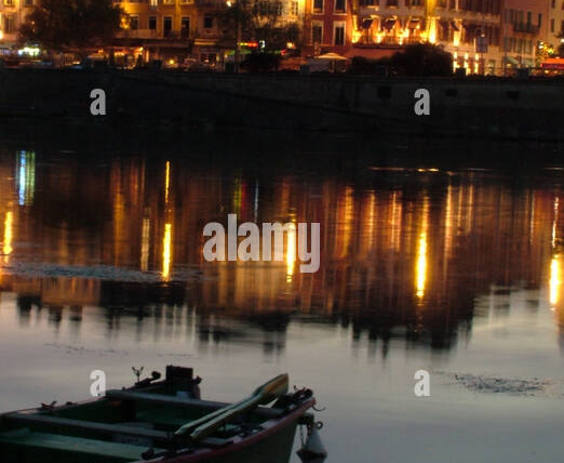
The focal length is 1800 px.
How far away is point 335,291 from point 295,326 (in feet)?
14.1

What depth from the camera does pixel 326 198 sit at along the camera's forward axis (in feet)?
163

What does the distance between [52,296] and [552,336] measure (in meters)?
7.62

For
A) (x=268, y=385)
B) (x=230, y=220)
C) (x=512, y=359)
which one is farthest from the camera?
(x=230, y=220)

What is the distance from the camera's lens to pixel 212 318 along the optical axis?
25884 millimetres

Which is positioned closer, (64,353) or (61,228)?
(64,353)

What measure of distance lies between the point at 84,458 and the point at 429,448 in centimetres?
467

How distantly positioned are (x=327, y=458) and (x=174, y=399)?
6.17ft

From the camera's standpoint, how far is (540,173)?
6610cm

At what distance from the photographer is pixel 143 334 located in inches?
948

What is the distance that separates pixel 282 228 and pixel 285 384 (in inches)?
887

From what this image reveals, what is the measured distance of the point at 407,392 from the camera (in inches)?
835

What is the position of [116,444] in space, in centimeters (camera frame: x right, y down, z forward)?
(-143, 183, 1540)

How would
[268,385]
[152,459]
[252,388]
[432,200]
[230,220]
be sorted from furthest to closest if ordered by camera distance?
1. [432,200]
2. [230,220]
3. [252,388]
4. [268,385]
5. [152,459]

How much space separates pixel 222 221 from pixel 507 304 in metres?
13.4

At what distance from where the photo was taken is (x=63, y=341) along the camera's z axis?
23.3m

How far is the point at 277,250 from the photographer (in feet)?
117

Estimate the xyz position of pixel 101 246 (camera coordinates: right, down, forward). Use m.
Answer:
(-3.54, 0.29, 35.10)

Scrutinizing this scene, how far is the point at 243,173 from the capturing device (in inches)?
2333

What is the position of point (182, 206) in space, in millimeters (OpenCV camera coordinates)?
(-2522, -639, 45399)

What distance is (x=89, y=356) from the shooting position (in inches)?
875

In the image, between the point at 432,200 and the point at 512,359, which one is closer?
the point at 512,359

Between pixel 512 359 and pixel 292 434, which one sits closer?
pixel 292 434
